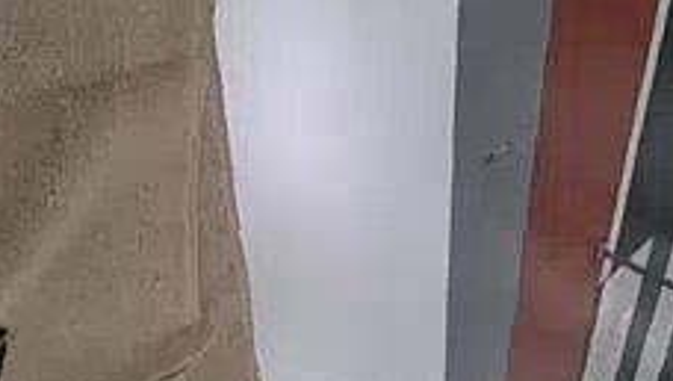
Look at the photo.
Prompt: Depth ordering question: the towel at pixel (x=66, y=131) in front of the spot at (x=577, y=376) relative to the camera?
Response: yep

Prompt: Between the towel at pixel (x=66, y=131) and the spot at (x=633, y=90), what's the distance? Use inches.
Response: That's roughly 116.7 in.

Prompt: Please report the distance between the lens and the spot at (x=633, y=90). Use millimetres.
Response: 2871 mm, roughly.

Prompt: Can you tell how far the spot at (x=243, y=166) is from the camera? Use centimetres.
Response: The spot at (x=243, y=166) sits about 39.9 cm away.

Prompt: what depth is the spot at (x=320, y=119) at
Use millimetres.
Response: It's about 428 mm away.

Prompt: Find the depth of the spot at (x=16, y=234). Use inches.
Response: About 11.1 in from the camera.

